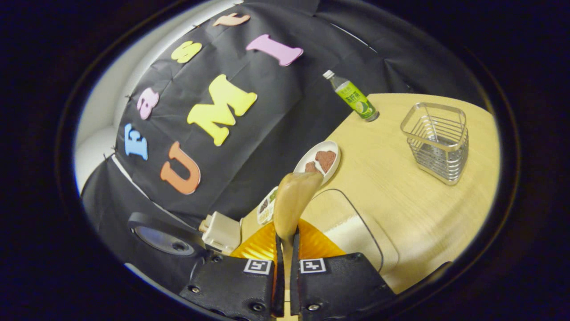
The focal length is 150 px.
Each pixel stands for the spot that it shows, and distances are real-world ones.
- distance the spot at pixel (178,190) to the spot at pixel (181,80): 77.7 centimetres.
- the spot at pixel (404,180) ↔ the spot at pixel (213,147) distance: 78.7 centimetres.
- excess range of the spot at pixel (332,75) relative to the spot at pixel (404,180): 12.1 centimetres.
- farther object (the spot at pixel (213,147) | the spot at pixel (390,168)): The spot at pixel (213,147).
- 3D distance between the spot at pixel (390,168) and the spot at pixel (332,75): 32.3 centimetres.
